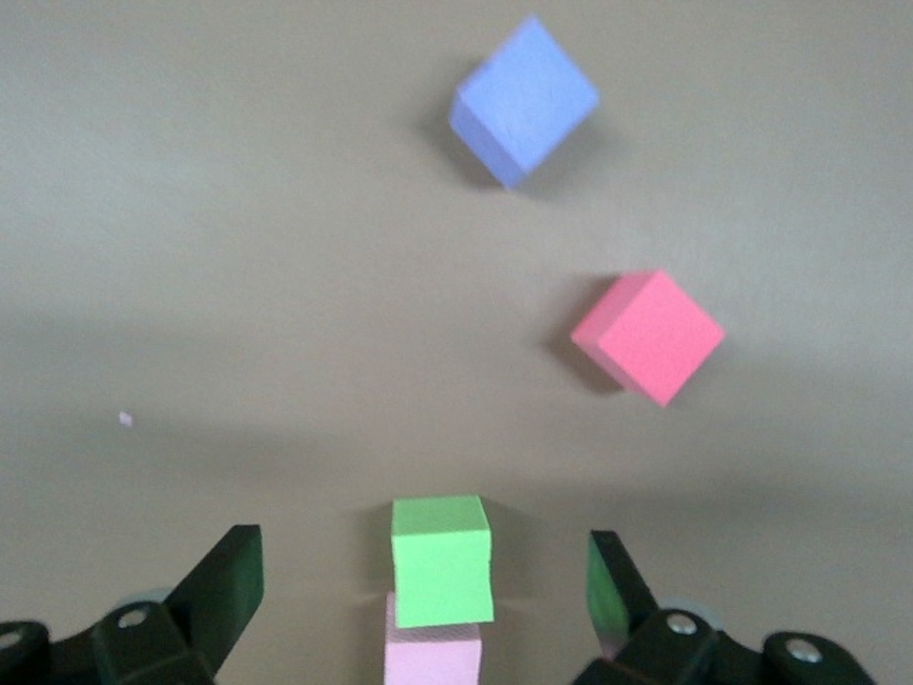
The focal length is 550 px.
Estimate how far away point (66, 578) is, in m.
0.370
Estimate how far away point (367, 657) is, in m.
0.397
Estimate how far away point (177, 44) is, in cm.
34.5
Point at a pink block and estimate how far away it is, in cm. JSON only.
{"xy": [432, 658], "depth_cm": 33.7}
